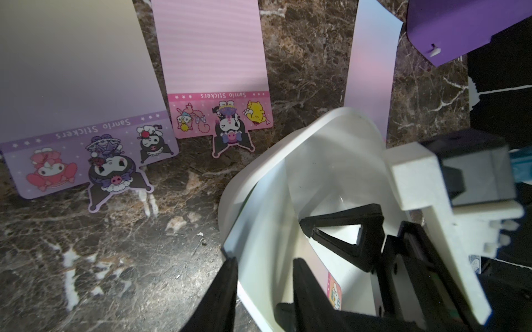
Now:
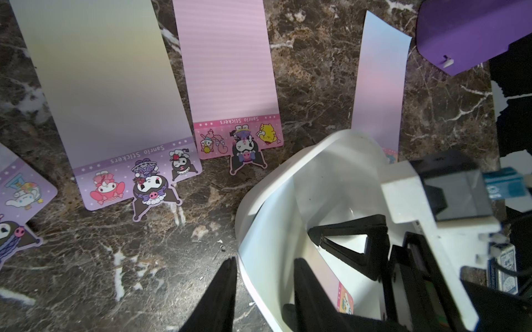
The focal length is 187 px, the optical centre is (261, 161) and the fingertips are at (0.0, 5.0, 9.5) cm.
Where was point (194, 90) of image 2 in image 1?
[168, 55]
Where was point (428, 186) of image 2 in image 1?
[446, 167]
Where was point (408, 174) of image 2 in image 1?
[422, 154]
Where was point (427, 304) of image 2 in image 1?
[437, 298]
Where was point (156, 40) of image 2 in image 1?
out of view
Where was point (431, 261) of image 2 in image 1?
[433, 251]
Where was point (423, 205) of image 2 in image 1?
[439, 188]
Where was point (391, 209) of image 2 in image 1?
[402, 194]
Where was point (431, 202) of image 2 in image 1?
[447, 185]
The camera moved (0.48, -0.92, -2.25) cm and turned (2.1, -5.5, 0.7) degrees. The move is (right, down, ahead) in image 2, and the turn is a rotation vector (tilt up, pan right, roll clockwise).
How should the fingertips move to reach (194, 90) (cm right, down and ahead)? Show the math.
Same point in image 1: (168, 55)
Lens distortion: small
With the camera's turn undone = (168, 55) rotated by (-2.1, 5.5, -0.7) degrees = (190, 69)
Disparity in y = 69 - 90 = -21 px
Pixels from centre = 69 - 161 = -92 px
Depth = (focal length × move down - pixels from centre × move ahead) / disparity = (187 × (-0.92) - (-92) × (-2.25)) / (-21) = (-172.04 - 207) / (-21) = -379.04 / (-21) = 18.0 cm
Right of the camera ≈ -6.4 cm
Down from the camera ≈ -6.4 cm
From the fingertips = (right, down, depth) - fingertips = (-6.4, -6.4, 18.0) - (0.0, 5.0, 9.5) = (-6.4, -11.4, 8.5) cm
Between the fingers? no
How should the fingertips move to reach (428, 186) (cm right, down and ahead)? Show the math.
Same point in image 1: (446, 167)
Lens distortion: small
With the camera's turn undone = (446, 167) rotated by (-2.1, 5.5, -0.7) degrees = (486, 172)
Disparity in x = 486 - 428 = 58 px
Pixels from centre = 486 - 261 = 225 px
Depth = (focal length × move right - pixels from centre × move ahead) / disparity = (187 × 0.48 - 225 × (-2.25)) / 58 = (89.76 - (-506.25)) / 58 = 596.01 / 58 = 10.3 cm
Right of the camera = (x - centre x) × depth / focal length = (428 - 261) × 10.3 / 187 = 9.2 cm
Down from the camera = (y - centre y) × depth / focal length = (186 - 161) × 10.3 / 187 = 1.4 cm
From the fingertips = (right, down, depth) - fingertips = (9.2, 1.4, 10.3) - (0.0, 5.0, 9.5) = (9.2, -3.6, 0.8) cm
Between the fingers? no
